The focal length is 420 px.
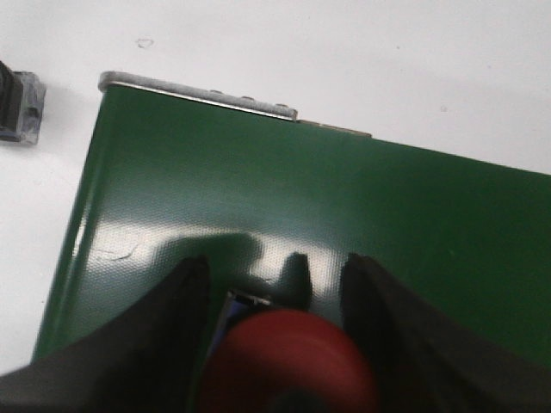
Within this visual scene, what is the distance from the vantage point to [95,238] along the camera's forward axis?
15.8 cm

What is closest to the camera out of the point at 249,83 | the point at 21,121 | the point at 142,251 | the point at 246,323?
the point at 246,323

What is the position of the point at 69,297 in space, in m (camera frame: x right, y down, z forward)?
(-0.074, 0.039, 0.153)

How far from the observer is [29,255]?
21.8 centimetres

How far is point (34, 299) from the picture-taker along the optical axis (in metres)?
0.21

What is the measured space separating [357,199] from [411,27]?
150 millimetres

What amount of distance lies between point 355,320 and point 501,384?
0.181 ft

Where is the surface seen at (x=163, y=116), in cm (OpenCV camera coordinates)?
(-4.5, -2.8, 16.7)

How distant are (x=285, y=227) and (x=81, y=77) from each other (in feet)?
0.50

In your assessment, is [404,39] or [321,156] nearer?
[321,156]

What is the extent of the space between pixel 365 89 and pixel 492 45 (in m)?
0.09

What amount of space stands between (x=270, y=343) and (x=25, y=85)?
189 mm

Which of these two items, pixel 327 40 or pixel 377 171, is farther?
pixel 327 40

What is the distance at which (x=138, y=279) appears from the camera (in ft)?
0.51

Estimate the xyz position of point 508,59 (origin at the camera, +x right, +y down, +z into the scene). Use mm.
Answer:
(146, -81, 268)

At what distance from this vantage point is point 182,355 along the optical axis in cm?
9.9

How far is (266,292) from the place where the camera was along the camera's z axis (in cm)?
16.1

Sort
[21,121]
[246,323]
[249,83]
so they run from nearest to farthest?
[246,323], [21,121], [249,83]

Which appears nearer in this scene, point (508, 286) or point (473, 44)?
point (508, 286)

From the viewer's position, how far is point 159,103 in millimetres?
168

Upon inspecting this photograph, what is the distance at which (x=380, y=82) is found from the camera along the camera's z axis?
0.26 m

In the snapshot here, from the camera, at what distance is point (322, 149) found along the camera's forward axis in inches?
6.79

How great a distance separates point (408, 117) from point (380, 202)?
103 mm
